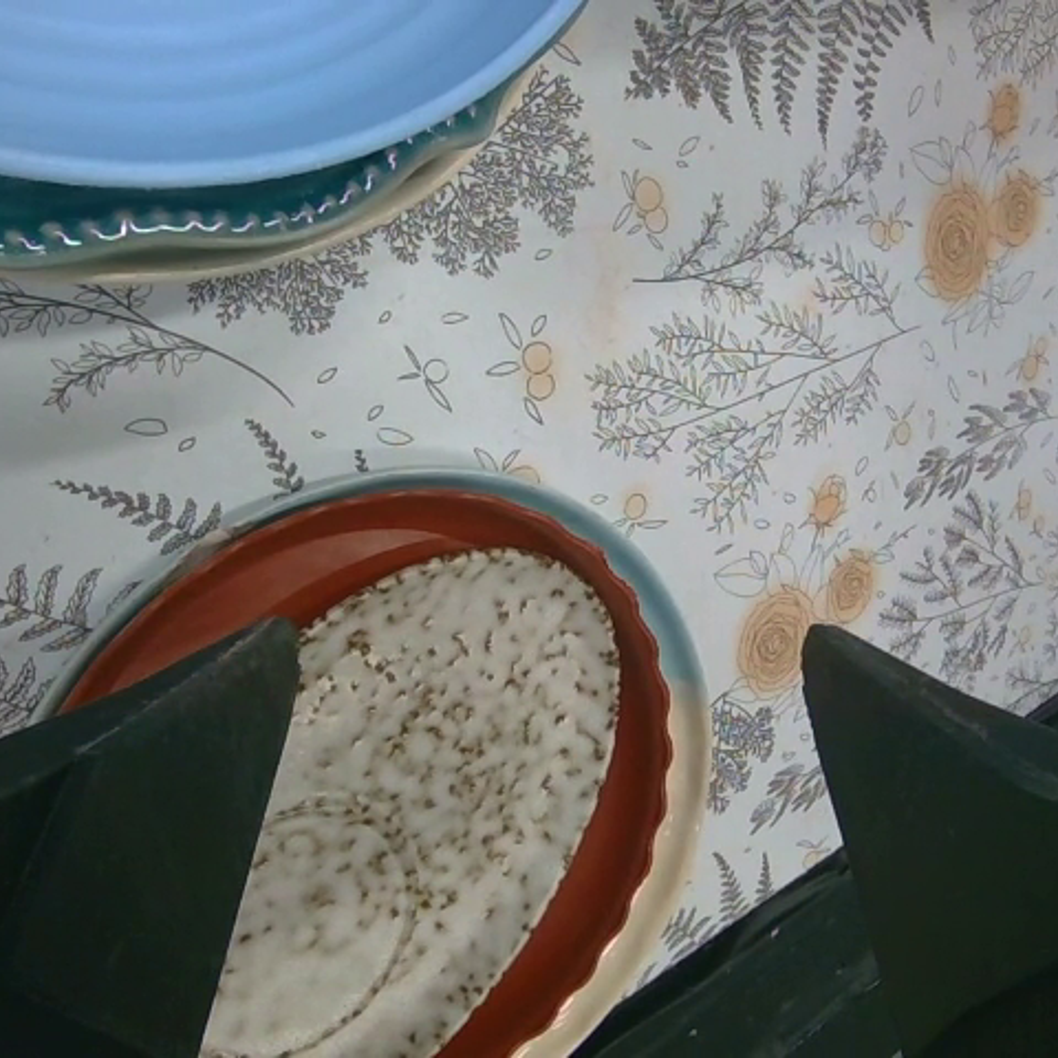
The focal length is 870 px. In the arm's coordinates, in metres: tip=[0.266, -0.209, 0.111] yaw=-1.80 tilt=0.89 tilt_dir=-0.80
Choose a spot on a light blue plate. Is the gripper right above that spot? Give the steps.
Light blue plate: pixel (100, 93)
Going straight down, the gripper lands at: (374, 566)
Gap right in the picture ≈ -0.061 m
Gap up in the picture ≈ 0.084 m
Picture right, in the arm's axes = (cos(yaw), sin(yaw)) = (cos(-1.80), sin(-1.80)) = (-0.227, -0.974)
Picture up, in the arm's axes = (-sin(yaw), cos(yaw)) = (0.974, -0.227)
Move = gap right × picture right + gap up × picture up = -0.061 × (-0.227, -0.974) + 0.084 × (0.974, -0.227) = (0.096, 0.040) m
Target = tip + move = (0.266, -0.209) + (0.096, 0.040) = (0.362, -0.169) m
Distance to move = √(0.096² + 0.040²) = 0.104 m
Lined up (within 0.02 m)? 0.104 ≥ 0.02, so no
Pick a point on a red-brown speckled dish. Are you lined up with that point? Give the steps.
Red-brown speckled dish: pixel (296, 567)
Going straight down, the gripper lands at: (374, 566)
Gap right in the picture ≈ -0.019 m
Gap up in the picture ≈ 0.001 m
Picture right, in the arm's axes = (cos(yaw), sin(yaw)) = (cos(-1.80), sin(-1.80)) = (-0.227, -0.974)
Picture up, in the arm's axes = (-sin(yaw), cos(yaw)) = (0.974, -0.227)
Move = gap right × picture right + gap up × picture up = -0.019 × (-0.227, -0.974) + 0.001 × (0.974, -0.227) = (0.005, 0.018) m
Target = tip + move = (0.266, -0.209) + (0.005, 0.018) = (0.271, -0.191) m
Distance to move = √(0.005² + 0.018²) = 0.019 m
Lined up (within 0.02 m)? 0.019 < 0.02, so yes
